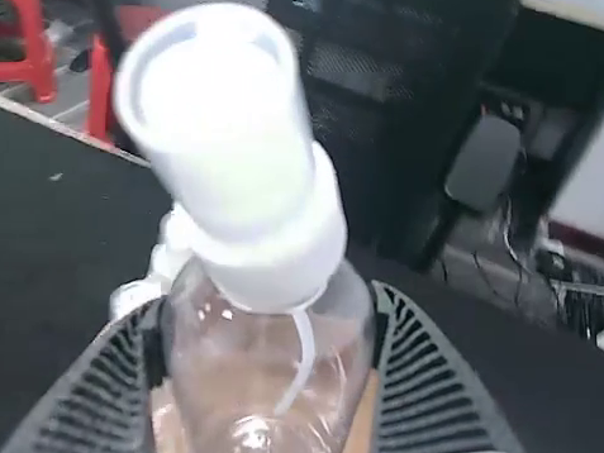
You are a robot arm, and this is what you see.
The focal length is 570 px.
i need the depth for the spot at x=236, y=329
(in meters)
0.101 meters.
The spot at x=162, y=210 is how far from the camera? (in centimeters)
44.9 centimeters.
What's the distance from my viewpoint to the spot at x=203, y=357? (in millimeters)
107 millimeters.
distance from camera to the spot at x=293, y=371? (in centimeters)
10.2 centimeters.
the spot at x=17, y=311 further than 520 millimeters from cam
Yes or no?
No.
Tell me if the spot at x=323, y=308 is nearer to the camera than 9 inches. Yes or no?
Yes.
